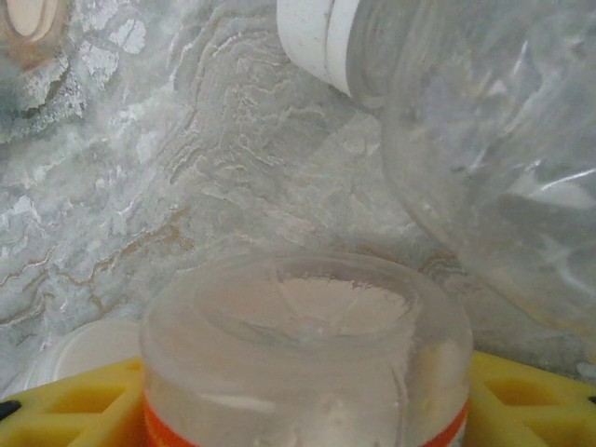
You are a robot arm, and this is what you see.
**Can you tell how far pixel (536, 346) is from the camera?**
Approximately 8.6 cm

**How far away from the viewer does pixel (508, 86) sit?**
Approximately 8.2 cm

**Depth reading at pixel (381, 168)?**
Approximately 9.6 cm

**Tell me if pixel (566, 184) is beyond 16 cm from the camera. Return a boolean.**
False

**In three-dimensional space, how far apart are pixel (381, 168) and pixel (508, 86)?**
Approximately 3.4 cm

